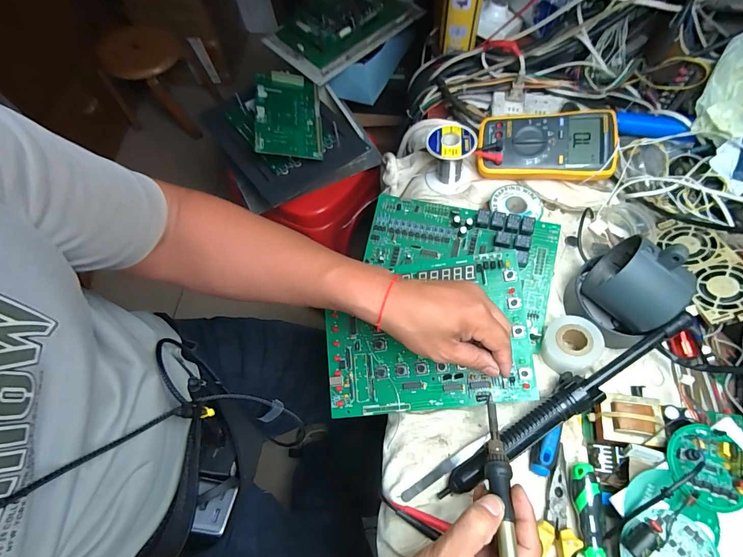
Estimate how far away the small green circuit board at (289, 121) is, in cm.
70.2
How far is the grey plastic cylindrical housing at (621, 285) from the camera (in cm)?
39.4
